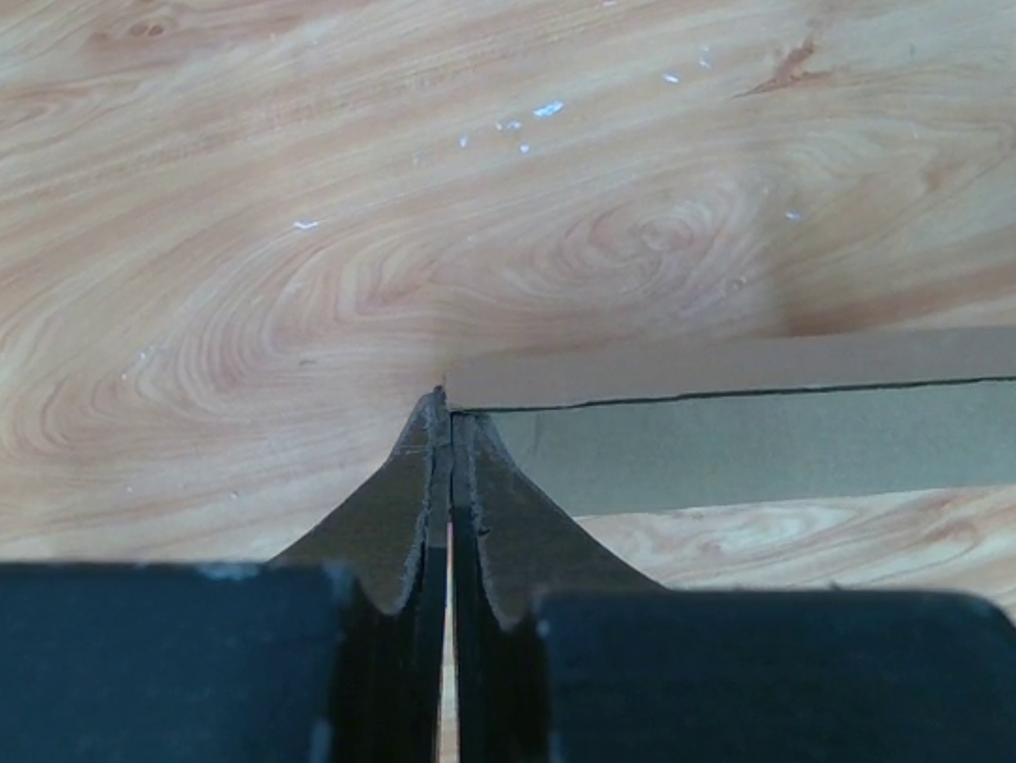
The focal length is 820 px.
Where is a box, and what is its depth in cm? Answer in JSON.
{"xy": [669, 425], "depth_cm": 14.4}
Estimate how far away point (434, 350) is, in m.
0.237
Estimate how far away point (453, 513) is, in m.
0.094
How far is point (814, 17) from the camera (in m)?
0.242
